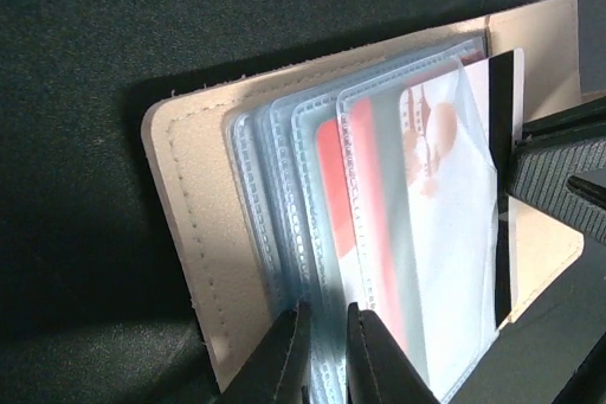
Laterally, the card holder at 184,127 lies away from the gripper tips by 0.9 in left.
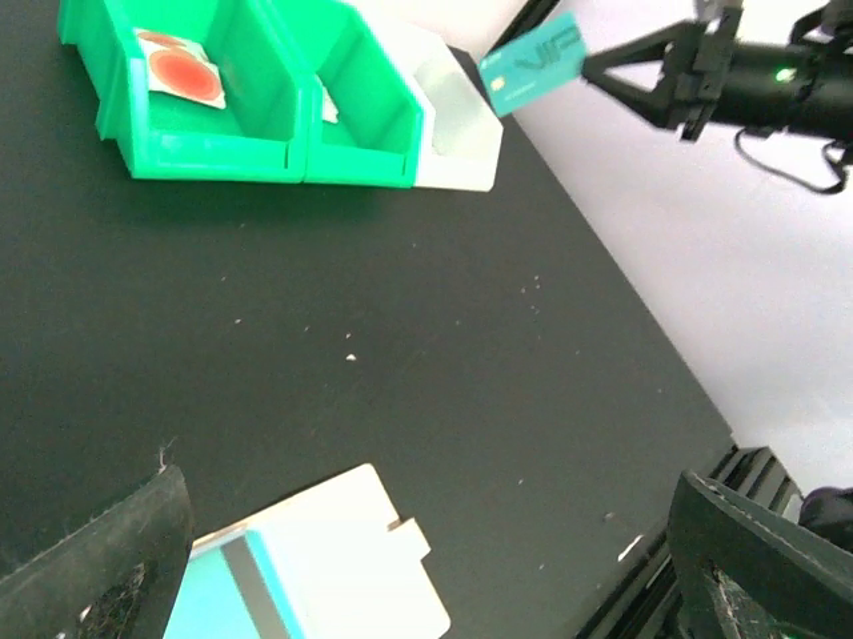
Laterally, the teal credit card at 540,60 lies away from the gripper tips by 3.3 in right.
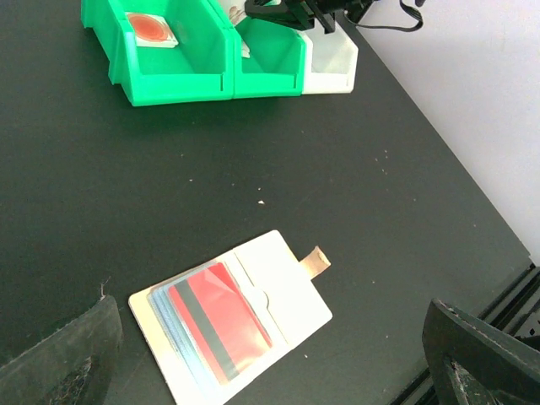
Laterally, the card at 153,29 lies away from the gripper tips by 6.2 in left.
